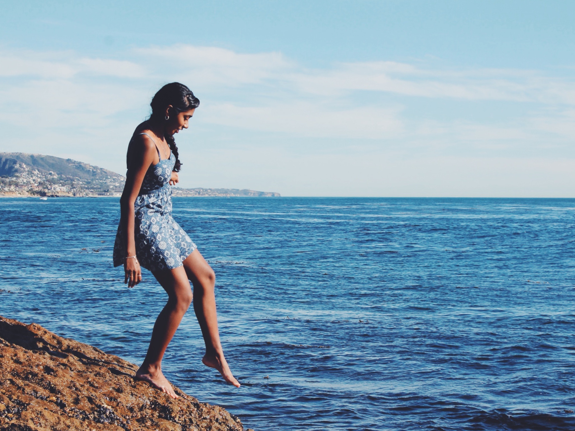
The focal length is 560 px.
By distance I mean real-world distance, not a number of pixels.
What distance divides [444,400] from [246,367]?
2492 millimetres

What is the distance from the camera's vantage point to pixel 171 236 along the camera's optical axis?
3.81 m

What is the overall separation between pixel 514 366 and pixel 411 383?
1.67m

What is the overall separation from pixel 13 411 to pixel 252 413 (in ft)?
9.53

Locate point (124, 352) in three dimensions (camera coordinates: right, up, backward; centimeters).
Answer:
(-223, -186, -760)

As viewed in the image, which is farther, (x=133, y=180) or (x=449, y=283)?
(x=449, y=283)

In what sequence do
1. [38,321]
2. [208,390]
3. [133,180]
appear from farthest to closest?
[38,321] > [208,390] > [133,180]

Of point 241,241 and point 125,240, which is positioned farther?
point 241,241

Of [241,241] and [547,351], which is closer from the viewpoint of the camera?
[547,351]

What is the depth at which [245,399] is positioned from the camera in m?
6.08

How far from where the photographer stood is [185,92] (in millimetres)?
3708

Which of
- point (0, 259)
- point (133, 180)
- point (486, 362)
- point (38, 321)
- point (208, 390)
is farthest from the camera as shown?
point (0, 259)

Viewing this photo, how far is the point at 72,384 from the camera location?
3765mm

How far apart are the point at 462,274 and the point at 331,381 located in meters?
11.1

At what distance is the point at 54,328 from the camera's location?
29.0 feet

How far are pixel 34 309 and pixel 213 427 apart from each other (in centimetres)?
741

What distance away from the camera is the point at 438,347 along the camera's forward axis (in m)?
8.23

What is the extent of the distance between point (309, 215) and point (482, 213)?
79.4 ft

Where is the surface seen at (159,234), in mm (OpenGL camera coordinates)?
(-860, -128, -3736)

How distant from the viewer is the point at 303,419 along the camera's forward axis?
5.59 m

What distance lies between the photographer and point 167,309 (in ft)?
12.6

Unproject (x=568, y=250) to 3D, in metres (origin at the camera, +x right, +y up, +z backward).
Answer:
(12.79, -1.57, -25.05)

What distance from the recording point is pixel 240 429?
435 cm
